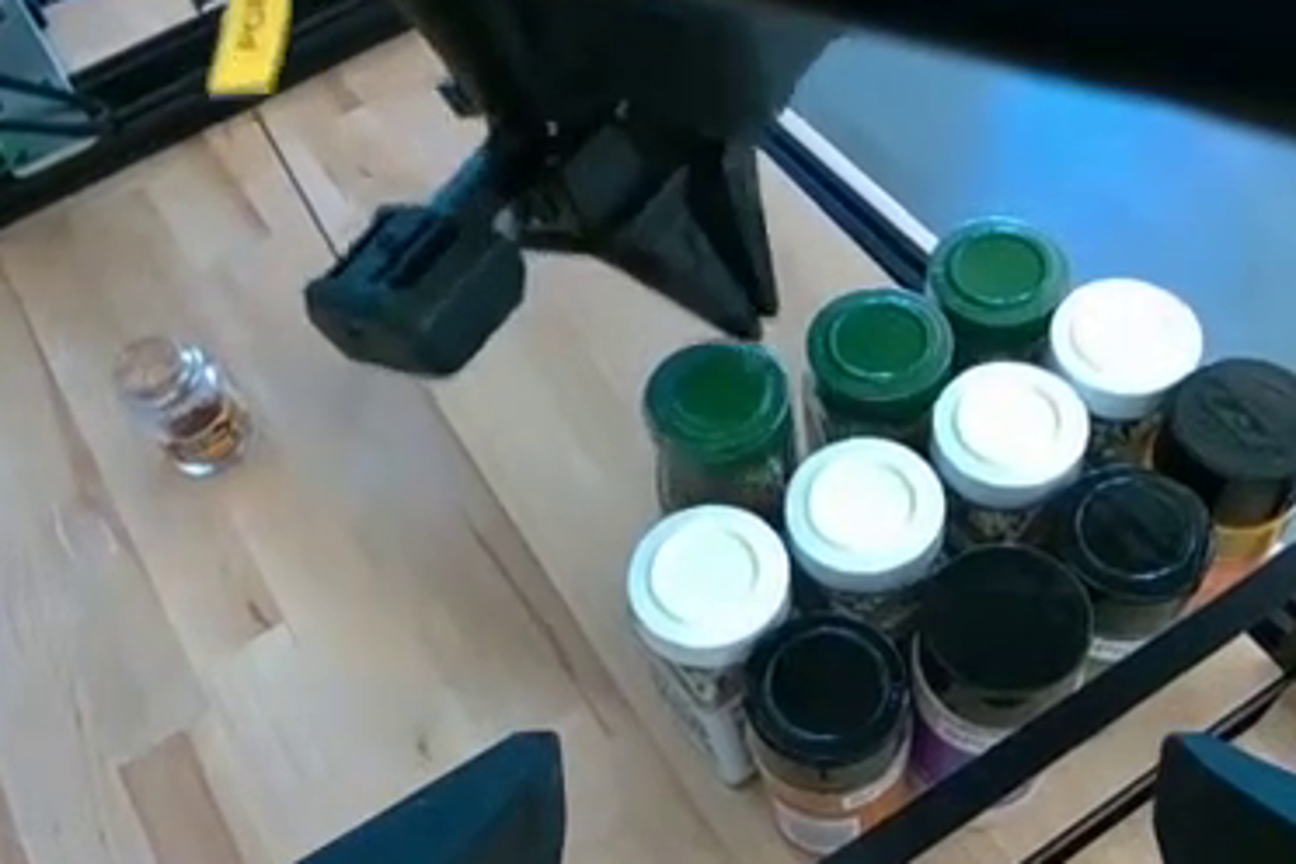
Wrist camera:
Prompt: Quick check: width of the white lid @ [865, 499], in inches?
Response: 1.7 inches.

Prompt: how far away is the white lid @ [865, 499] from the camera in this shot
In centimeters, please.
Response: 31.8 centimeters.

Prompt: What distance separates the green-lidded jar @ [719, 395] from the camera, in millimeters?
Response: 337 millimeters.

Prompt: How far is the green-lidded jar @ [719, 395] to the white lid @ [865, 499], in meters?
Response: 0.057 meters.

